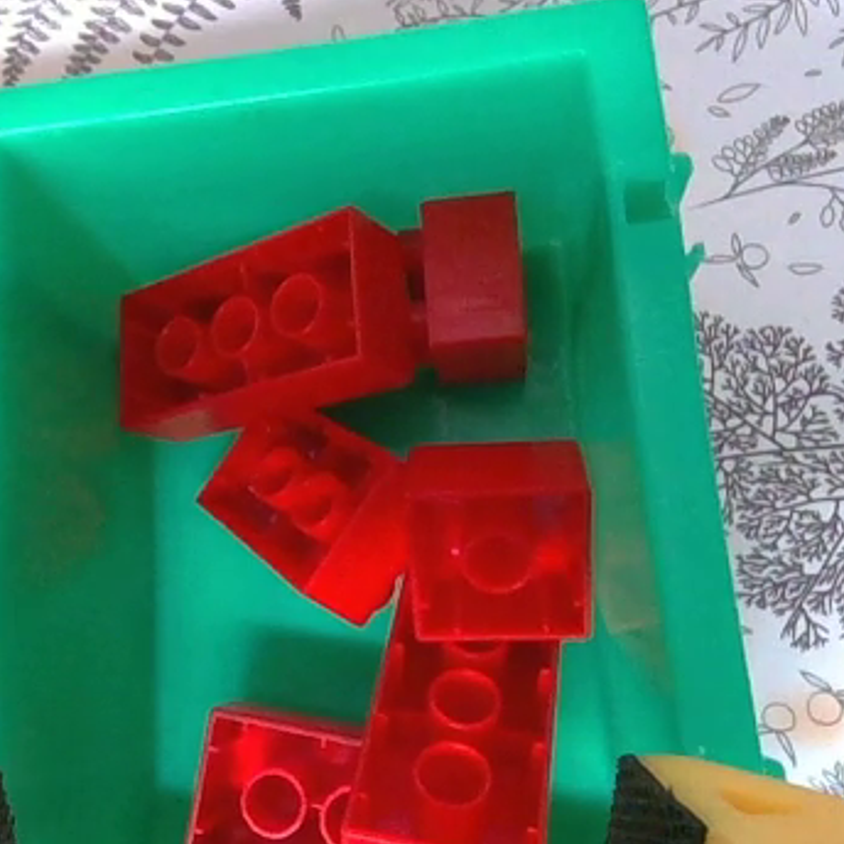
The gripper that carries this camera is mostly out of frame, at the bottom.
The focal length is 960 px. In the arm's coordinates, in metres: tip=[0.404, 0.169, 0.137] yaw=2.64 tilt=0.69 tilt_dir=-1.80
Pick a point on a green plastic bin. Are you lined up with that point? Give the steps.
Green plastic bin: pixel (35, 469)
Spot straight below the gripper: (401, 741)
Gap right in the image ≈ -0.060 m
Gap up in the image ≈ 0.047 m
Image right, in the arm's axes = (cos(yaw), sin(yaw)) = (cos(2.64), sin(2.64)) = (-0.877, 0.481)
Image up, in the arm's axes = (-sin(yaw), cos(yaw)) = (-0.481, -0.877)
Move = gap right × image right + gap up × image up = -0.060 × (-0.877, 0.481) + 0.047 × (-0.481, -0.877) = (0.030, -0.070) m
Goal = tip + move = (0.404, 0.169) + (0.030, -0.070) = (0.434, 0.099) m
Distance to move = √(0.030² + (-0.070)²) = 0.076 m
Lined up (within 0.02 m)? 0.076 ≥ 0.02, so no
